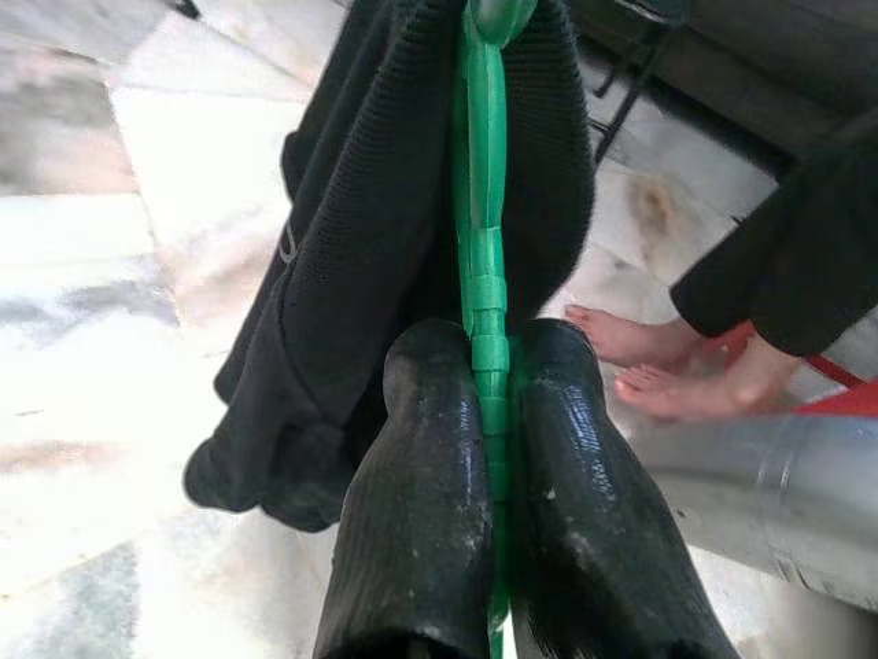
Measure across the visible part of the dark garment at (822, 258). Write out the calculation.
Actual size ~ 17.8 cm
Endpoints: (765, 199), (871, 309)
Size in the image = sqrt((871 - 765)**2 + (309 - 199)**2) = 153 px
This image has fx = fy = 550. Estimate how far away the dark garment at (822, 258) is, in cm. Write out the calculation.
Depth = focal length * actual size / size in the image = 550 * 17.8 / 153 = 64.0 cm
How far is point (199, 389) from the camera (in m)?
0.75
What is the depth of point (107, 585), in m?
0.63
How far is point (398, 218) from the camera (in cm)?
11.6
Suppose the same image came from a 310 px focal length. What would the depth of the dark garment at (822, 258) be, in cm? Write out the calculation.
Depth = focal length * actual size / size in the image = 310 * 17.8 / 153 = 36.1 cm
